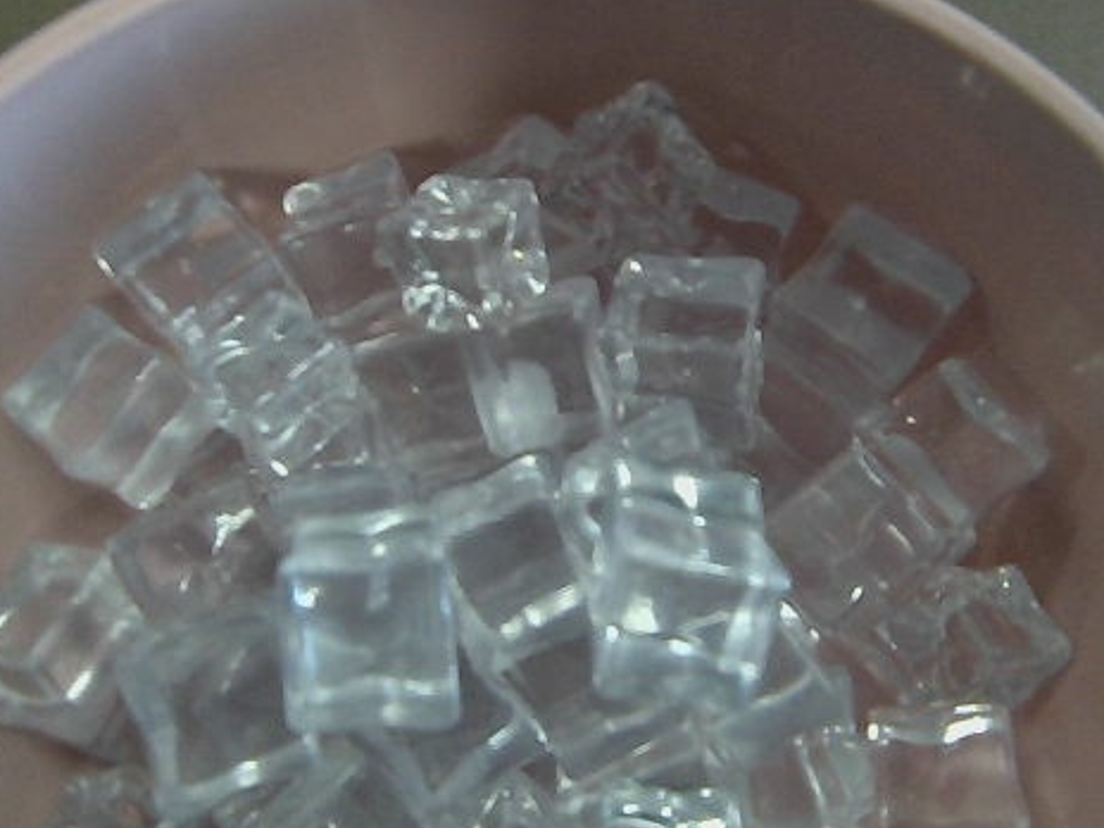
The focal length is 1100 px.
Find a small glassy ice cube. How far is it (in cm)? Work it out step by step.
Location: (29, 655)
Endpoints: (29, 729), (59, 546)
Apparent span = √((59 - 29)² + (729 - 546)²) = 185 px
Real span ≈ 2.9 cm
Depth = focal length · real span / apparent span = 1100 · 2.9 / 185 = 17.2 cm
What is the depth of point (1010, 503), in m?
0.18
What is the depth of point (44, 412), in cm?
17.1
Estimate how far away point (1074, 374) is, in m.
0.16
